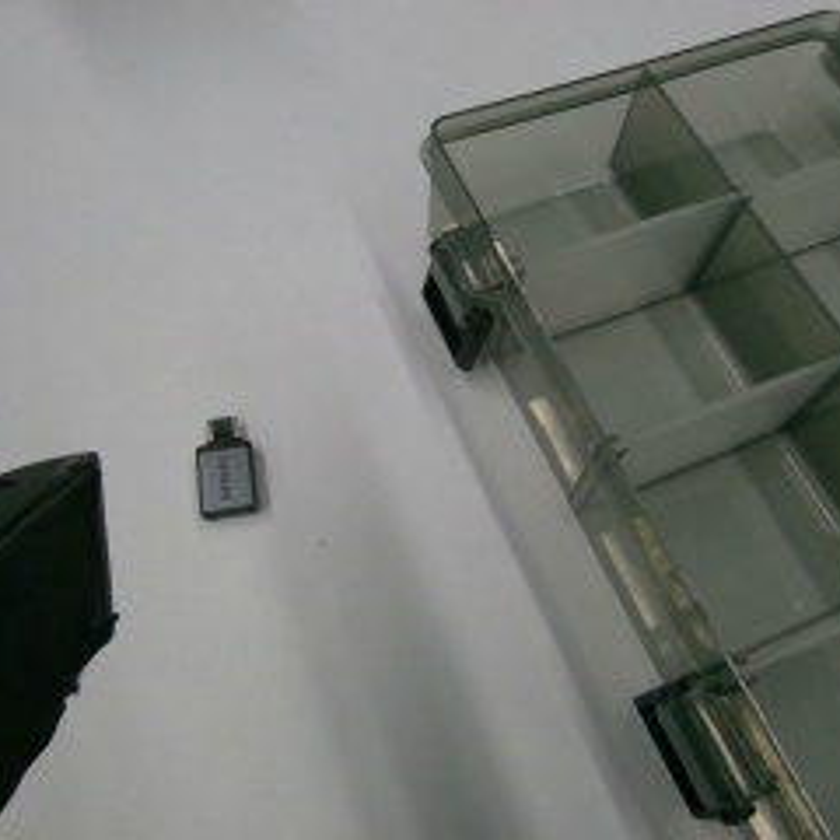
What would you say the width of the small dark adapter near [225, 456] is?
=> approx. 1.4 cm
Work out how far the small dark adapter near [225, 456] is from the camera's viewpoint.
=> approx. 19.4 cm
